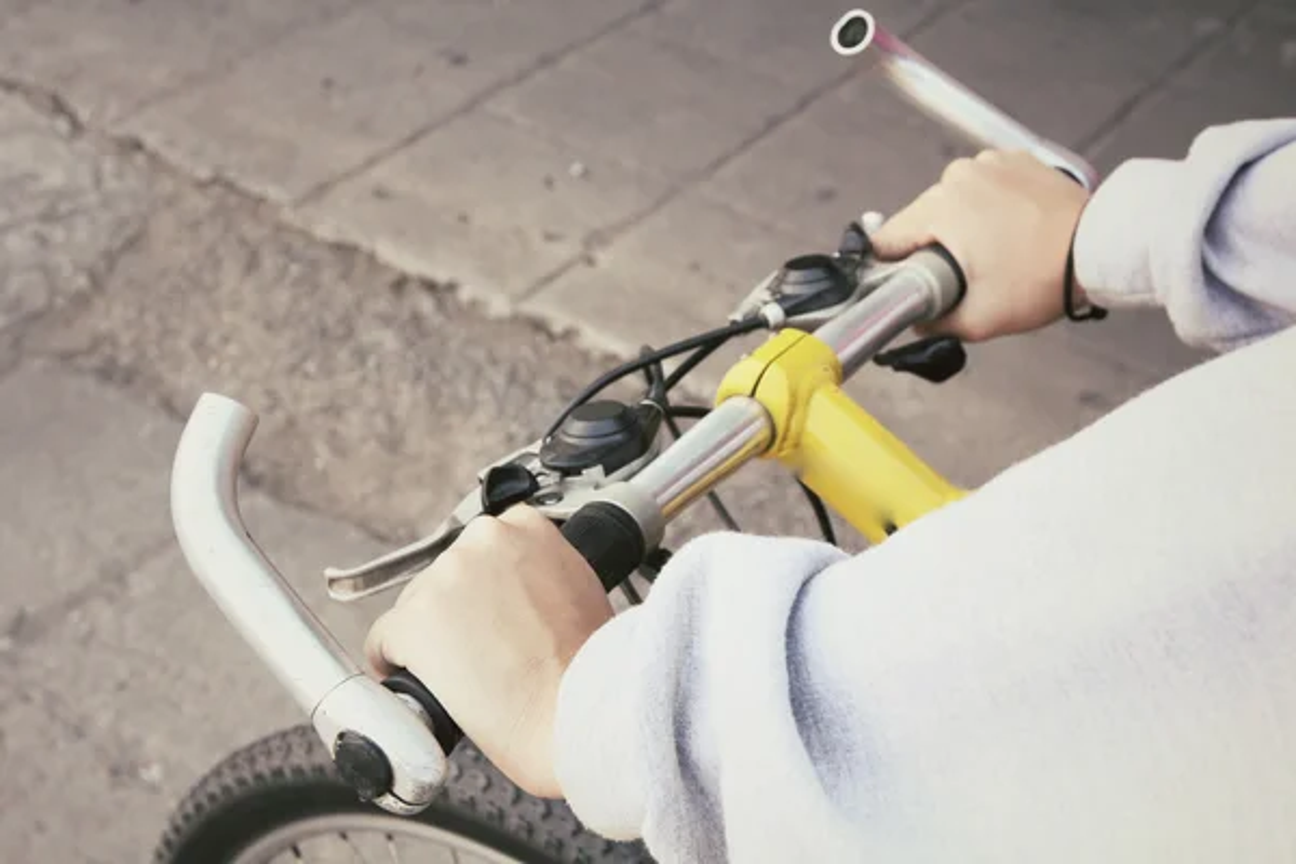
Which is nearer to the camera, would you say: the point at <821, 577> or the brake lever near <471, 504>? the point at <821, 577>
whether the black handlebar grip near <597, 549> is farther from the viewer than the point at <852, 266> no
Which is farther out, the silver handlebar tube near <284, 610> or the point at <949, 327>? the point at <949, 327>
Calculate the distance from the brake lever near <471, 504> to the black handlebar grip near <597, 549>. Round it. 7cm
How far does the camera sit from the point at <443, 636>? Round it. 78cm
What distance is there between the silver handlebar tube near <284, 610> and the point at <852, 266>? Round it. 34cm
